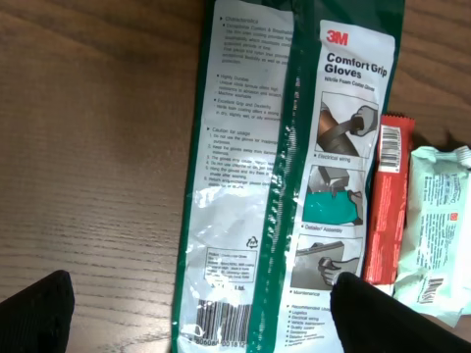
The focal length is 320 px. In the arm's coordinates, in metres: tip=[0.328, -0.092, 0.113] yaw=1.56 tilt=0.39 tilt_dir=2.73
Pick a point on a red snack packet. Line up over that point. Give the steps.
Red snack packet: at (392, 147)
Going straight down, the gripper lands at: (169, 208)
Error right in the picture ≈ 0.156 m
Error up in the picture ≈ 0.043 m
Picture right, in the arm's axes = (cos(yaw), sin(yaw)) = (cos(1.56), sin(1.56)) = (0.011, 1.000)
Picture up, in the arm's axes = (-sin(yaw), cos(yaw)) = (-1.000, 0.011)
Move = error right * picture right + error up * picture up = 0.156 * (0.011, 1.000) + 0.043 * (-1.000, 0.011) = (-0.041, 0.156) m
Goal = tip + move = (0.328, -0.092) + (-0.041, 0.156) = (0.287, 0.064) m
Distance to move = sqrt((-0.041)^2 + 0.156^2) = 0.161 m
Already lined up (within 0.02 m)? 0.161 >= 0.02, so no
